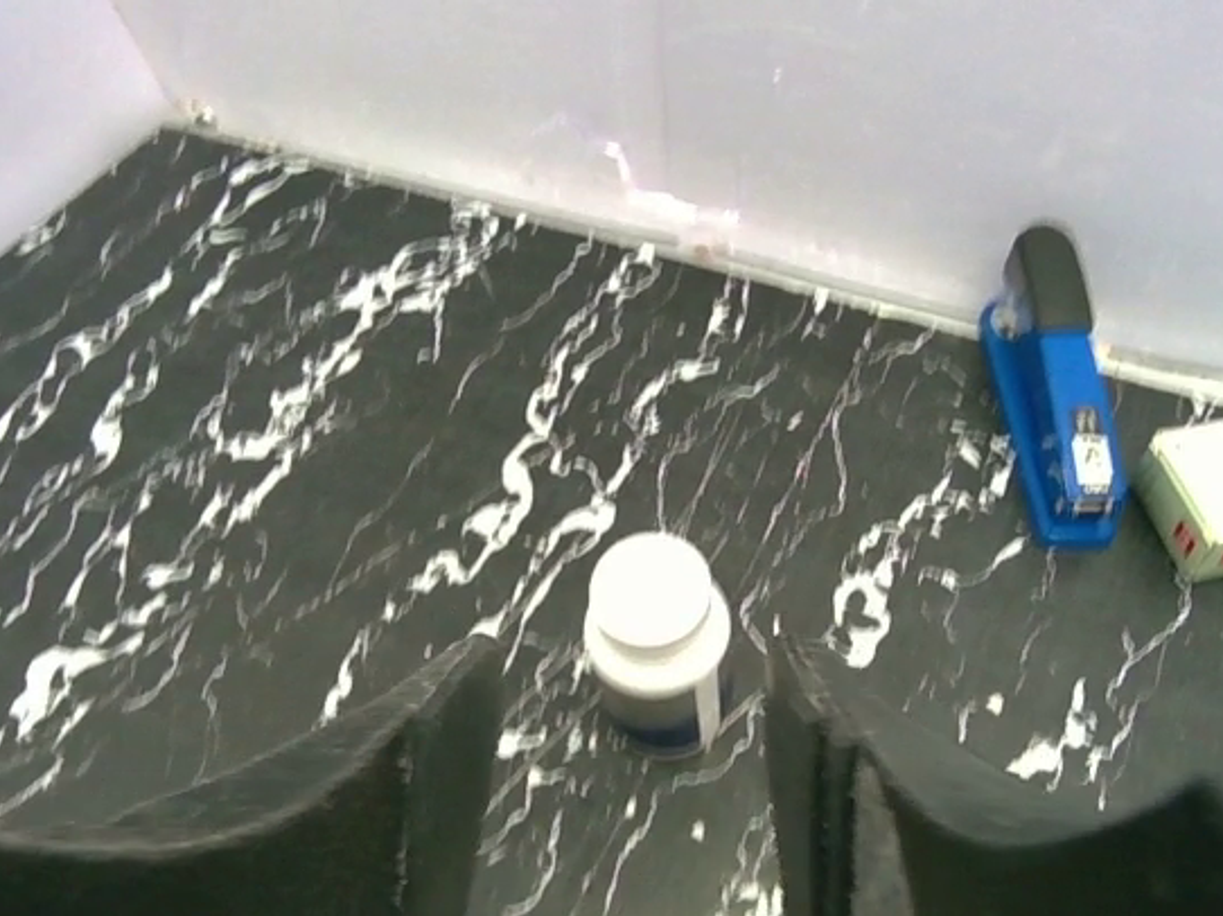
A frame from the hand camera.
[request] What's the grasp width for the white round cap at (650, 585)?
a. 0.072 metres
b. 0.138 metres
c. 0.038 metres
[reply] c
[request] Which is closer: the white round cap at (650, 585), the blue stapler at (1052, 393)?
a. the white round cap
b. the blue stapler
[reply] a
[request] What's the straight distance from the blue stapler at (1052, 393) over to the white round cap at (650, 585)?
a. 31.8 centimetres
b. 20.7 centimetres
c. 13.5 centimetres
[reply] b
